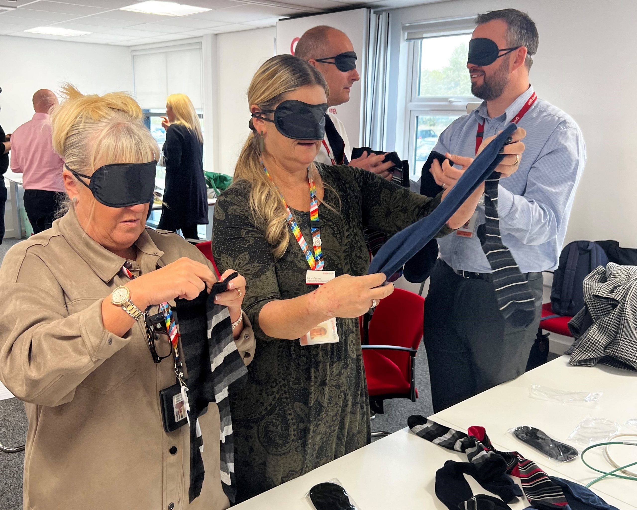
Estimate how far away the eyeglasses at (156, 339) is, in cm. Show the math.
Edge pixels: (147, 310), (158, 362)
Physical size: about 13.0 cm
Size in the image = sqrt((158 - 147)^2 + (362 - 310)^2) = 53 px
Focal length: about 530 px
Depth = focal length * physical size / size in the image = 530 * 13.0 / 53 = 130.0 cm
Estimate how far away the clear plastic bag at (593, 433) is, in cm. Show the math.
Edge pixels: (567, 439), (619, 425)
Physical size: about 16.9 cm
Size in the image = sqrt((619 - 567)^2 + (439 - 425)^2) = 54 px
Depth = focal length * physical size / size in the image = 530 * 16.9 / 54 = 165.9 cm
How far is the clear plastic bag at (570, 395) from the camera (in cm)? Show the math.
Edge pixels: (530, 391), (598, 398)
Physical size: about 24.6 cm
Size in the image = sqrt((598 - 530)^2 + (398 - 391)^2) = 68 px
Depth = focal length * physical size / size in the image = 530 * 24.6 / 68 = 191.7 cm
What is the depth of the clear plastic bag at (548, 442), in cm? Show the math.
Edge pixels: (515, 427), (573, 458)
Physical size: about 19.7 cm
Size in the image = sqrt((573 - 515)^2 + (458 - 427)^2) = 66 px
Depth = focal length * physical size / size in the image = 530 * 19.7 / 66 = 158.2 cm
